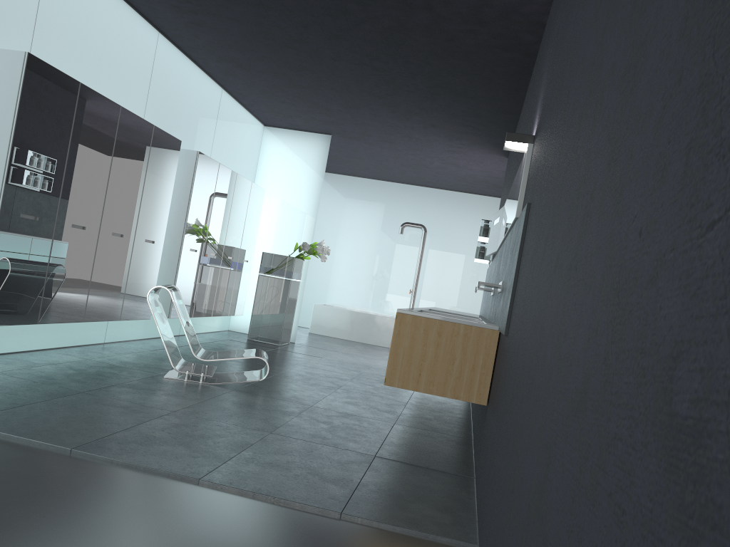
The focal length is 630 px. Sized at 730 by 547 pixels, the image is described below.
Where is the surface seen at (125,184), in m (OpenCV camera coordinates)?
(-2.53, -1.09, 6.68)

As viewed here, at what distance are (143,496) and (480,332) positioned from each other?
2407 millimetres

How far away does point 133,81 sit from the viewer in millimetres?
7191

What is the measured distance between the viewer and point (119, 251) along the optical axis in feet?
22.2

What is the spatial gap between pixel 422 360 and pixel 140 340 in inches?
199

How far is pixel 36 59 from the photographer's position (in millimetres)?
5107

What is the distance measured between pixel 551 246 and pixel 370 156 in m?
10.5

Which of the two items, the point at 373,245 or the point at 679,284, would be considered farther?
the point at 373,245

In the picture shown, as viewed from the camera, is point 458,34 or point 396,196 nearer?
point 458,34

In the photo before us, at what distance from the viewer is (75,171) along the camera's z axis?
5.82 meters

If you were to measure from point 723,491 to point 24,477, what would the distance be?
330 centimetres

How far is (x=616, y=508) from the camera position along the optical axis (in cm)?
94

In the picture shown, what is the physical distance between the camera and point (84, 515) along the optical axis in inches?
110

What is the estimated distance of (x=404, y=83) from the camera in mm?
7875

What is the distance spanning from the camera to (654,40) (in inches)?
48.6

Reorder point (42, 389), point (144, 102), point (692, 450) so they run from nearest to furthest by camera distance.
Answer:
1. point (692, 450)
2. point (42, 389)
3. point (144, 102)

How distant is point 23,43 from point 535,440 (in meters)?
5.61

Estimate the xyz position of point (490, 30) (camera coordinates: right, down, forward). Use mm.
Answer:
(1181, -2422, 5967)

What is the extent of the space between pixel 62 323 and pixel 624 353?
22.0 ft

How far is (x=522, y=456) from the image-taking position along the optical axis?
6.97 feet

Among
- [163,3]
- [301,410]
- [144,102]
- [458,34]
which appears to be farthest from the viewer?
[144,102]

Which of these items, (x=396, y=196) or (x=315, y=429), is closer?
(x=315, y=429)

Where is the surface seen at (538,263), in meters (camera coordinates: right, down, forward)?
(0.74, -0.10, 2.69)
